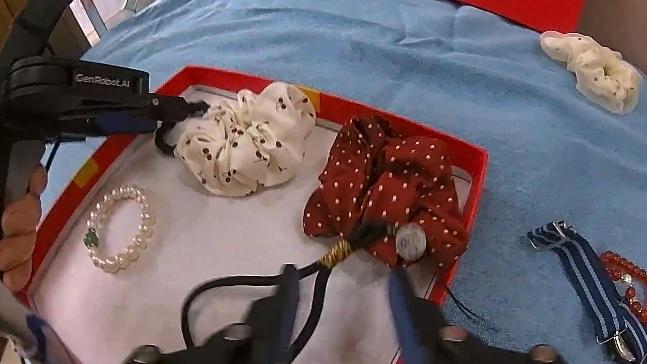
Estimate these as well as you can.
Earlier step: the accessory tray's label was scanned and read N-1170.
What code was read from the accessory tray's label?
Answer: N-1170
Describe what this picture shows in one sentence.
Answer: A gripper reaches over a shallow red-edged box holding scrunchies, a pearl bracelet and a black cord, with more accessories lying on the blue cloth around it.
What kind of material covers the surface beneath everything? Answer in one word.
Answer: Cloth
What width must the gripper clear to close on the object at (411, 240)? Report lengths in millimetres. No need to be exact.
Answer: Around 14 mm
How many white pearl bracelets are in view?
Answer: Just one
